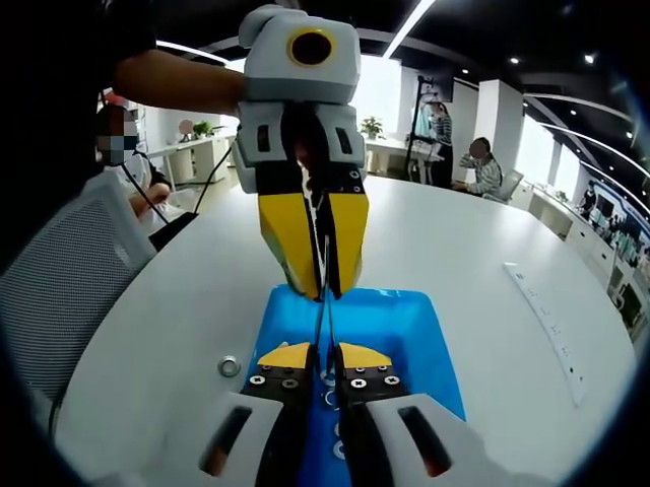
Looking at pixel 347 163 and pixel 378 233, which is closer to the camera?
pixel 347 163

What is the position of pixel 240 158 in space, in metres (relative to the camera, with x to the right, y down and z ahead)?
(-0.046, -0.048, 0.101)

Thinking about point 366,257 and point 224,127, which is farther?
point 224,127

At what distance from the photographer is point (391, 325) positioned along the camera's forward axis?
17.0 centimetres

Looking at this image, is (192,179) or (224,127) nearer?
(192,179)

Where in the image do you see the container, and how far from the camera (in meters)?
(406, 325), 0.165 meters

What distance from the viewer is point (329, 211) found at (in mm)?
99

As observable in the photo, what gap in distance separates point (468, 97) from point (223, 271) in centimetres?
483.8

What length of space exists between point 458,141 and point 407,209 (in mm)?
4137

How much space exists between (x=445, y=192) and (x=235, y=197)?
62.8cm

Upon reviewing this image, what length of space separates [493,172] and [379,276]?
2117 millimetres

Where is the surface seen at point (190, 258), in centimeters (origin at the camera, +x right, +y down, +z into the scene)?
(-18.7, 1.4, 25.4)

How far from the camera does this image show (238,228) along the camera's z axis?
32.7 cm

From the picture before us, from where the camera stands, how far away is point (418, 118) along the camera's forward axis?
4.818 feet

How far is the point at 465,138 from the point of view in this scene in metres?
3.134

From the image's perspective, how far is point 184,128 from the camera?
2.653m

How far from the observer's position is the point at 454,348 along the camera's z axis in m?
0.165

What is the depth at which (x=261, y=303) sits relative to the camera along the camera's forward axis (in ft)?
0.672
